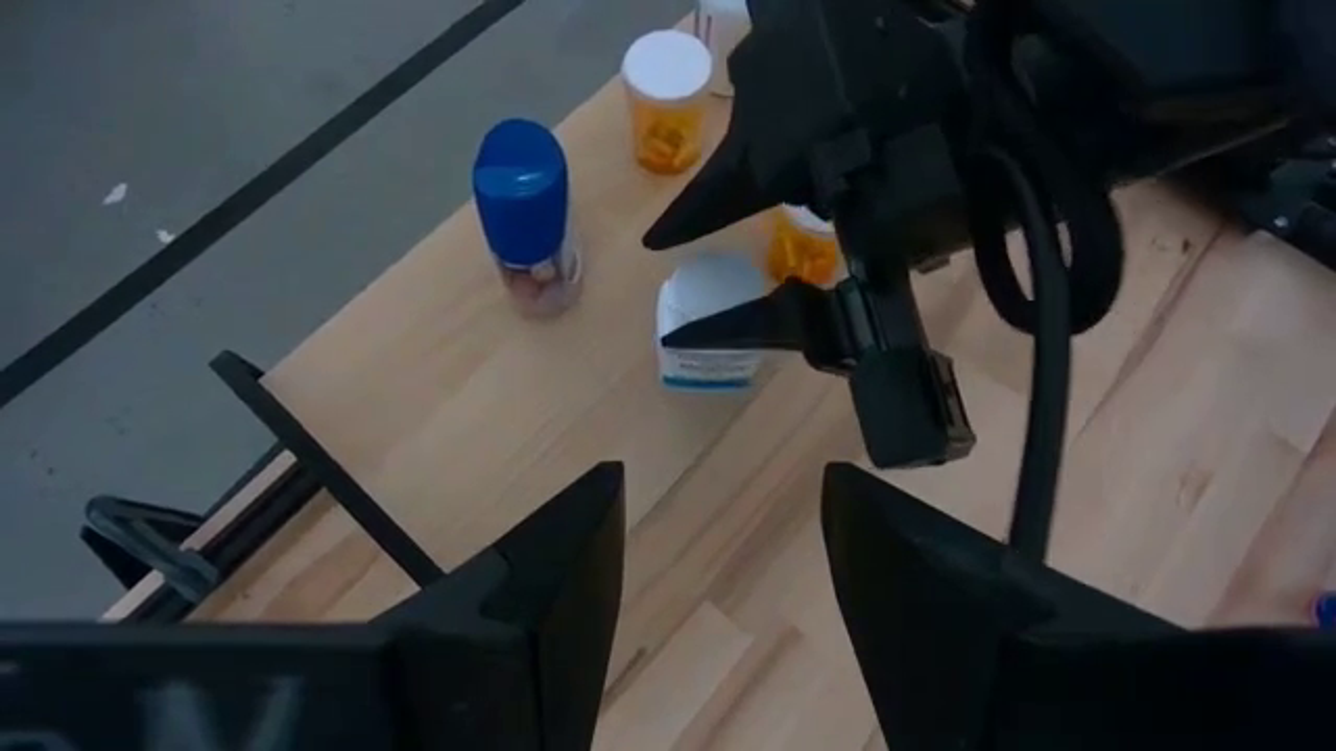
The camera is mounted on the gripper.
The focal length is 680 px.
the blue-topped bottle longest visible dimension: 0.098 metres
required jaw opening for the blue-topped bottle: 0.038 metres
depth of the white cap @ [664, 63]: 0.337 metres
